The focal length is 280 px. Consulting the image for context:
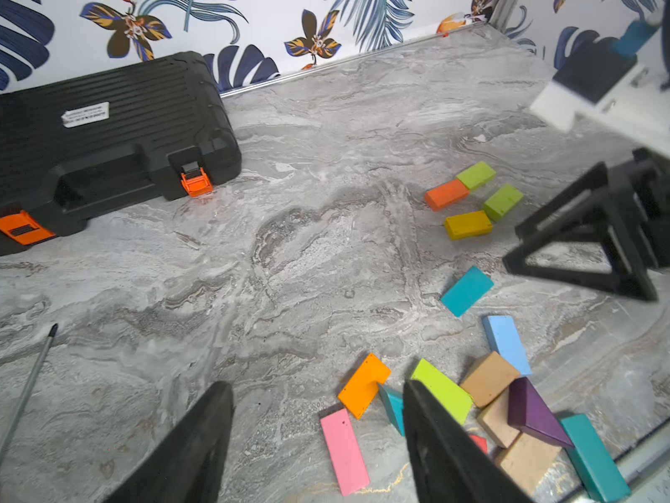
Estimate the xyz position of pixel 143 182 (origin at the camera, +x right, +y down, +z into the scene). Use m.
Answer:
(-0.277, -0.093, 0.385)

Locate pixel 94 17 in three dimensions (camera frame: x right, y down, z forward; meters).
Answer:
(-0.392, -0.356, 0.416)

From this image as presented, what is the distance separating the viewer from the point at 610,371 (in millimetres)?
337

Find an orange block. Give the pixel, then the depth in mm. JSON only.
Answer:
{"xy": [446, 194], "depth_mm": 432}

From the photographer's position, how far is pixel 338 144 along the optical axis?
495mm

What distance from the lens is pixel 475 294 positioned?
348mm

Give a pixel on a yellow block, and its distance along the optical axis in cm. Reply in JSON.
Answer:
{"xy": [468, 224], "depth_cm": 40.8}

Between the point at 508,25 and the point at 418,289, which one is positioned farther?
the point at 508,25

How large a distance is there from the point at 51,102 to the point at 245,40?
347mm

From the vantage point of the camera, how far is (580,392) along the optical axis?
327 mm

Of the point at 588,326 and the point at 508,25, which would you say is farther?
the point at 508,25

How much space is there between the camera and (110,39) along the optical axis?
1.455ft

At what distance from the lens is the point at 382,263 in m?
0.390

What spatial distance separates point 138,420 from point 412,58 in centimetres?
77.1

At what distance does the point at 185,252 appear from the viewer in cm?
38.7

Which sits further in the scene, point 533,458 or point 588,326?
point 588,326

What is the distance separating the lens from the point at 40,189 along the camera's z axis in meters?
0.335

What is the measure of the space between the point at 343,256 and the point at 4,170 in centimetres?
46.9

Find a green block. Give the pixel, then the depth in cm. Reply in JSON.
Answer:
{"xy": [475, 175], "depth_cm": 44.9}

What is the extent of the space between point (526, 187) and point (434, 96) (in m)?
0.247
